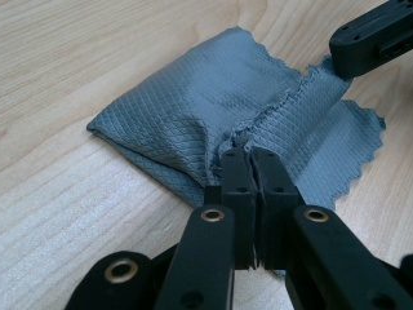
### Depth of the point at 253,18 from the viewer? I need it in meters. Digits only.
0.216

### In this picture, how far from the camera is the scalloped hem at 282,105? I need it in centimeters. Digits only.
11.5

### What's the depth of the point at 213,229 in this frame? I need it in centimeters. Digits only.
6.5

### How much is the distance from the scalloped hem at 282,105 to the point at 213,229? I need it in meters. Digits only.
0.069

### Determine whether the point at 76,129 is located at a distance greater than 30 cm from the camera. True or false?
False.

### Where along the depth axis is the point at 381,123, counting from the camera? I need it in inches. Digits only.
6.6

